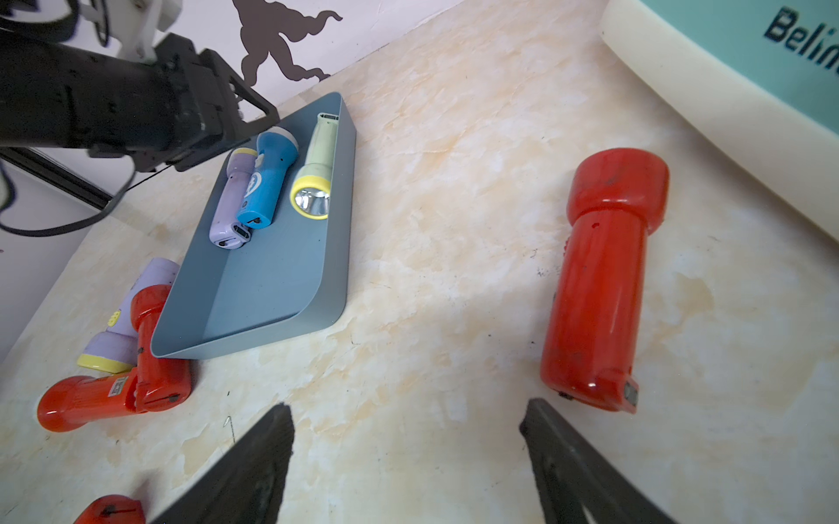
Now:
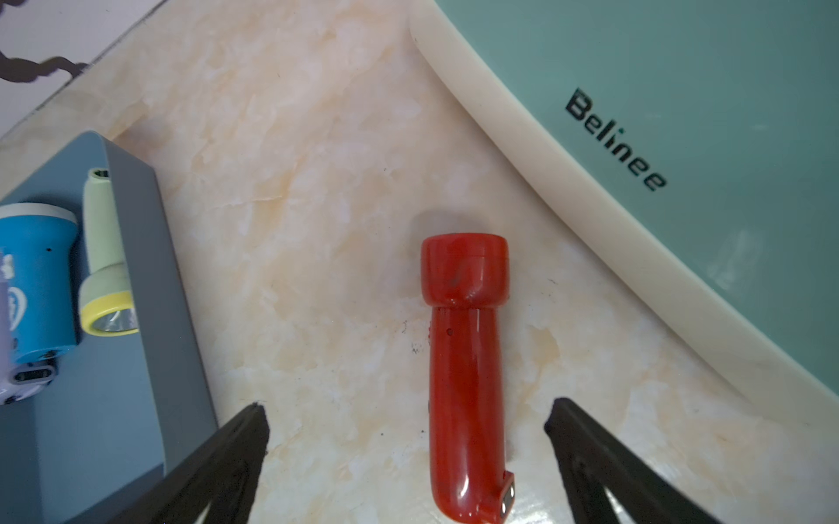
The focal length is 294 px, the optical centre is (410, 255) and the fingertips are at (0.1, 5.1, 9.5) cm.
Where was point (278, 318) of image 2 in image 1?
[419, 231]
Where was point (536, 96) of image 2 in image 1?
[729, 36]
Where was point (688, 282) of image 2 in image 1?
out of view
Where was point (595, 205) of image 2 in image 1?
[787, 131]
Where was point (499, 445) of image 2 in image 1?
[631, 344]
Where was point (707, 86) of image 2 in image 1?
out of view
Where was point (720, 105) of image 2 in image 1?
out of view
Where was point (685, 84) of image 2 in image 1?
out of view
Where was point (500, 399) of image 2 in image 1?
[638, 310]
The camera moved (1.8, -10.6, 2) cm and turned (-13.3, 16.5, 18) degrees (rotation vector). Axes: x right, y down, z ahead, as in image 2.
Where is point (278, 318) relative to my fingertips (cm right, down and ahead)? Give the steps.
Match in image 1: (419, 231)
Lens distortion: small
Without the rotation = (419, 231) rotated by (13.3, -16.5, -18) degrees = (312, 170)
Shift in y = 170 - 318 = -148 px
Pixels from centre = 170 - 255 = -85 px
Depth = (focal length * move down - pixels from centre * move ahead) / shift = (294 * (-10.6) - (-85) * 2) / (-148) = (-3116.4 - (-170)) / (-148) = -2946.4 / (-148) = 19.9 cm
Right of the camera ≈ -8.9 cm
Down from the camera ≈ 4.0 cm
From the fingertips = (right, down, depth) - fingertips = (-8.9, 4.0, 19.9) - (0.1, 5.1, 9.5) = (-9.0, -1.1, 10.4) cm
Between the fingers? no
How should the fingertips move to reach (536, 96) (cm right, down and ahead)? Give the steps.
Match in image 1: (729, 36)
Lens distortion: small
Without the rotation = (729, 36) rotated by (13.3, -16.5, -18) degrees = (550, -109)
Shift in y = -109 - 96 = -205 px
Pixels from centre = -109 - 255 = -364 px
Depth = (focal length * move down - pixels from centre * move ahead) / shift = (294 * (-10.6) - (-364) * 2) / (-205) = (-3116.4 - (-728)) / (-205) = -2388.4 / (-205) = 11.7 cm
Right of the camera ≈ 5.0 cm
Down from the camera ≈ -5.9 cm
From the fingertips = (right, down, depth) - fingertips = (5.0, -5.9, 11.7) - (0.1, 5.1, 9.5) = (4.9, -11.0, 2.2) cm
Between the fingers? no
